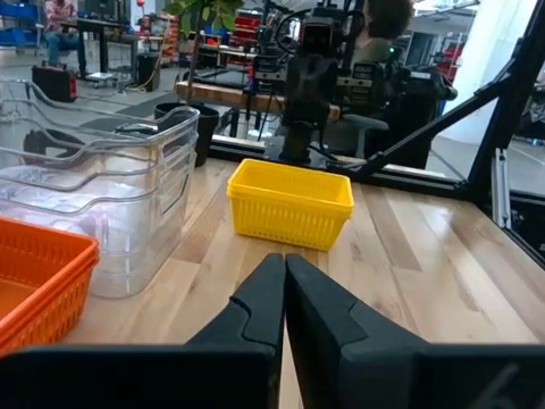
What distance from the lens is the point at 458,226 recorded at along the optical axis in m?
0.645

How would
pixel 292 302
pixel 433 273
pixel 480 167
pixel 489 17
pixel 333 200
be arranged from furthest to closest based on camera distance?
pixel 489 17, pixel 480 167, pixel 333 200, pixel 433 273, pixel 292 302

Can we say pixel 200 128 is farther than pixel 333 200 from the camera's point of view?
Yes

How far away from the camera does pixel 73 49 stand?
16.370ft

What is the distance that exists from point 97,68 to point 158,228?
19.588 feet

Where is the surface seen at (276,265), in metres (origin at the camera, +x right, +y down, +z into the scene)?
(0.001, 0.015, 0.094)

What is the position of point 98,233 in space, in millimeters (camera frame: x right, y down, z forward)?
(-152, 25, 311)

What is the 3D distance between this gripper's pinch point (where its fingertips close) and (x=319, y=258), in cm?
37.0

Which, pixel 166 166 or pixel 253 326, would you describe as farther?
pixel 166 166

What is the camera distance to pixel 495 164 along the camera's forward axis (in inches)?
28.80

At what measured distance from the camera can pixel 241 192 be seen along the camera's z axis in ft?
1.489

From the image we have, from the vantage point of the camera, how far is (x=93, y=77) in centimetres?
532.7

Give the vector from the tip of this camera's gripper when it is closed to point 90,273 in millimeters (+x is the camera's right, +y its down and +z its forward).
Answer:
(-155, 36, 184)

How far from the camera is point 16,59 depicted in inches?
184.74

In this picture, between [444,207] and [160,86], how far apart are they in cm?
569.8

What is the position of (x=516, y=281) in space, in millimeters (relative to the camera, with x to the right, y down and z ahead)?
(321, 102, 496)

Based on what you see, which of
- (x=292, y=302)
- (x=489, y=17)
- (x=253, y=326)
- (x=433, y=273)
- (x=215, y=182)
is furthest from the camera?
(x=489, y=17)

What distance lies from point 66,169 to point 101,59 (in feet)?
19.327

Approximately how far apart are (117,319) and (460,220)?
598 millimetres

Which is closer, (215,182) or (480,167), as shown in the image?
(215,182)

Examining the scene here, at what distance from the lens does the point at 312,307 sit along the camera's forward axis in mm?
73

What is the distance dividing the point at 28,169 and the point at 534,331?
52.2cm

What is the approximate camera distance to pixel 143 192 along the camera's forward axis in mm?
315

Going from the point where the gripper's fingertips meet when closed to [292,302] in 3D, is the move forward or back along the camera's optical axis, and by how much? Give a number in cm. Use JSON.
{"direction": "back", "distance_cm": 2.3}

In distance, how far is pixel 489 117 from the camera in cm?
75.6

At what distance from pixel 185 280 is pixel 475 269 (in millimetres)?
387

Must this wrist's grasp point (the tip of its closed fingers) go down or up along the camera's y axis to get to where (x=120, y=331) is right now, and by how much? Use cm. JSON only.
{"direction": "down", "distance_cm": 9.0}
